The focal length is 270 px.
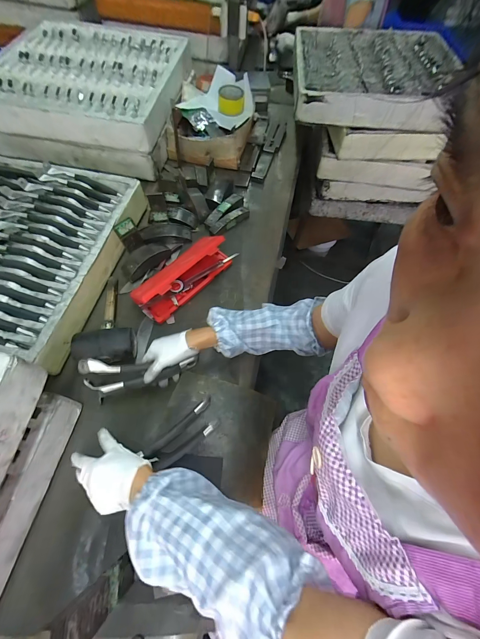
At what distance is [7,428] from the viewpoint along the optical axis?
0.352 metres

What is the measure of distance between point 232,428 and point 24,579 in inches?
15.49

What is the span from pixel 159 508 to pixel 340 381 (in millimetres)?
286

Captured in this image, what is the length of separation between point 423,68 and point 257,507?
4.937ft

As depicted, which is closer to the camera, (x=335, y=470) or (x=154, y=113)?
(x=335, y=470)

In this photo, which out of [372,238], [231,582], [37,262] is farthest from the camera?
[372,238]

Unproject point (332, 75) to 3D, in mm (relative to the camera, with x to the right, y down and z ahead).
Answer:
(331, -872, 959)

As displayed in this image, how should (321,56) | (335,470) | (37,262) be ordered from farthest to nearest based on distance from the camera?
(321,56) > (37,262) > (335,470)

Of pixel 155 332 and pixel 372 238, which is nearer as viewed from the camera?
pixel 155 332

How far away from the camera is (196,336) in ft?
1.632

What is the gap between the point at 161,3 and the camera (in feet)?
3.541

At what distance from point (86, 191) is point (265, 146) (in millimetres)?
640

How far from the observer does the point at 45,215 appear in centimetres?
66.7

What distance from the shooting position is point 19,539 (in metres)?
0.433

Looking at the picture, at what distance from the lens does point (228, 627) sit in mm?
255

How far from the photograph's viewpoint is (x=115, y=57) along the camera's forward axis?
891 mm

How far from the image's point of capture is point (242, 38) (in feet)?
3.814

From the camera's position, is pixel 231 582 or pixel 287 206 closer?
pixel 231 582

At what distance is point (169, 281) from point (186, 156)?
1.823 feet

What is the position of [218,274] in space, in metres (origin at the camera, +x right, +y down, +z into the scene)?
(-0.056, -0.118, 0.700)

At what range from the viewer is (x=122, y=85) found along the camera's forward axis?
815mm

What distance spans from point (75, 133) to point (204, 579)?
1.041 metres

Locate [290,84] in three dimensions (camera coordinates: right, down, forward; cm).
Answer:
(25.2, -117.5, 134.2)
